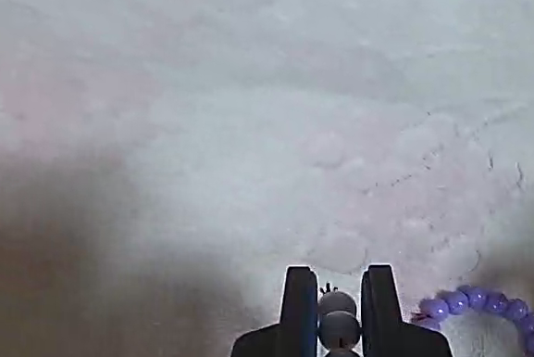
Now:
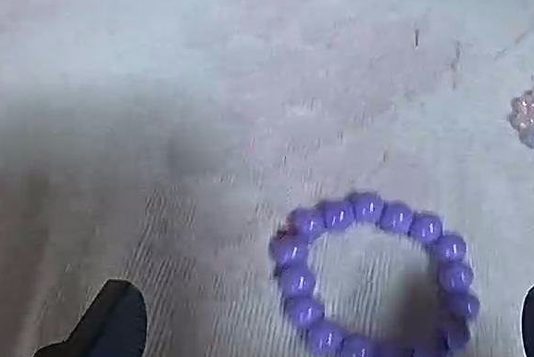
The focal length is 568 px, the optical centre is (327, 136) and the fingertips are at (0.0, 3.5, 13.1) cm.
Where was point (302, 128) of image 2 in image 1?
[417, 237]
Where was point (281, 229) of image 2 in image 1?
[417, 314]
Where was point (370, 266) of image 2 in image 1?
[480, 337]
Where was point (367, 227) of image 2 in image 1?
[476, 311]
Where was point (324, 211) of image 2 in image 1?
[446, 300]
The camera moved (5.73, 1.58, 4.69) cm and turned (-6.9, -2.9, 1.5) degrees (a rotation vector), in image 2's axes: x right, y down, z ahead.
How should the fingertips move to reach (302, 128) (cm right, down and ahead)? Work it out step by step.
In image 1: (417, 237)
Lens distortion: small
With the camera's turn undone = (417, 237) rotated by (6.9, 2.9, -1.5) degrees = (447, 165)
Parallax in x = 447 - 302 = 145 px
Pixels from centre = 447 - 327 = 120 px
Depth = (focal length · move right - pixels from centre · move ahead) / parallax = (568 · 5.73 - 120 · 4.69) / 145 = (3254.64 - 562.8) / 145 = 2691.84 / 145 = 18.6 cm
Right of the camera = (x - centre x) · depth / focal length = (302 - 327) · 18.6 / 568 = -0.8 cm
Down from the camera = (y - centre y) · depth / focal length = (128 - 136) · 18.6 / 568 = -0.3 cm
Offset = (right, down, depth) - fingertips = (-0.8, -0.3, 18.6) - (0.0, 3.5, 13.1) = (-0.8, -3.8, 5.5) cm
Between the fingers? no
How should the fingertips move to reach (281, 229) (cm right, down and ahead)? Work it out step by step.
In image 1: (417, 314)
Lens distortion: small
With the camera's turn undone = (417, 314) rotated by (6.9, 2.9, -1.5) degrees = (447, 240)
Parallax in x = 447 - 281 = 166 px
Pixels from centre = 447 - 327 = 120 px
Depth = (focal length · move right - pixels from centre · move ahead) / parallax = (568 · 5.73 - 120 · 4.69) / 166 = (3254.64 - 562.8) / 166 = 2691.84 / 166 = 16.2 cm
Right of the camera = (x - centre x) · depth / focal length = (281 - 327) · 16.2 / 568 = -1.3 cm
Down from the camera = (y - centre y) · depth / focal length = (229 - 136) · 16.2 / 568 = 2.7 cm
Offset = (right, down, depth) - fingertips = (-1.3, 2.7, 16.2) - (0.0, 3.5, 13.1) = (-1.3, -0.8, 3.1) cm
Between the fingers? no
